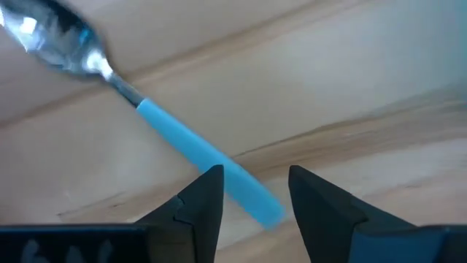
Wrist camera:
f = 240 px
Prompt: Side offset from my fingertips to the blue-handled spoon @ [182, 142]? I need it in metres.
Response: Left 0.037m

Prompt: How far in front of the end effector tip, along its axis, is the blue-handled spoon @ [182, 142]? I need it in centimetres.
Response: 1.6cm

